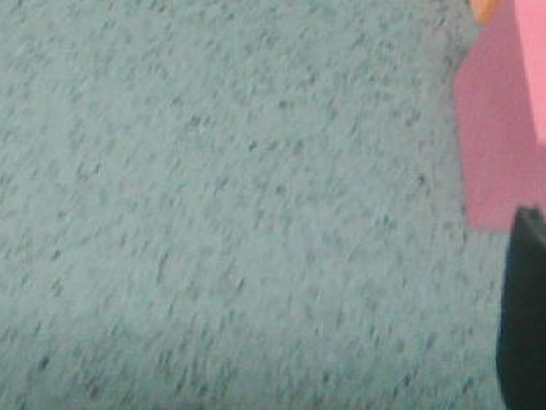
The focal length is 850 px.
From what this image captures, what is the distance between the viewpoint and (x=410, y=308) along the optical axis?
0.887 feet

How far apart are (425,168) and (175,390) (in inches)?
4.37

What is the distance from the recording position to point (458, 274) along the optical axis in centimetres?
27.7

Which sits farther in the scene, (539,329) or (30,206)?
(30,206)

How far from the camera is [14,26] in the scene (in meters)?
0.297

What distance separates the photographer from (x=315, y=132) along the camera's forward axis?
11.55 inches

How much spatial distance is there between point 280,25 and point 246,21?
0.013 meters

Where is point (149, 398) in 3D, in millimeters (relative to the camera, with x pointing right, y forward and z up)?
(-35, 249, -54)

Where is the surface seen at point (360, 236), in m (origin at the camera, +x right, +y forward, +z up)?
(0.028, 0.279, -0.010)

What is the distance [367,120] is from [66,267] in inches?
4.48

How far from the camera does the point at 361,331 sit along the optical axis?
0.870 ft

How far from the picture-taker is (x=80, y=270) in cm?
26.2

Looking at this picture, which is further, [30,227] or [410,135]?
[410,135]

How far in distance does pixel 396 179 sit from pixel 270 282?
58mm

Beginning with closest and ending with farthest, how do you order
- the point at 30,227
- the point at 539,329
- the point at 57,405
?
the point at 539,329
the point at 57,405
the point at 30,227

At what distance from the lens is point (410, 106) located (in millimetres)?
303

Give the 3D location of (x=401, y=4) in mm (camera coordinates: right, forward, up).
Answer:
(50, 323, 77)

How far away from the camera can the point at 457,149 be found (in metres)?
0.297

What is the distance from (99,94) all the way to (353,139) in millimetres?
89

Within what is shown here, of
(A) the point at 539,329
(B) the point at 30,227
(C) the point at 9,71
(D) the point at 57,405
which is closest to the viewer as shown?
(A) the point at 539,329

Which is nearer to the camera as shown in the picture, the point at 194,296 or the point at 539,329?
the point at 539,329

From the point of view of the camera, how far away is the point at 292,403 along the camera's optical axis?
253 mm

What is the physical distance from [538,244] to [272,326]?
0.548 feet
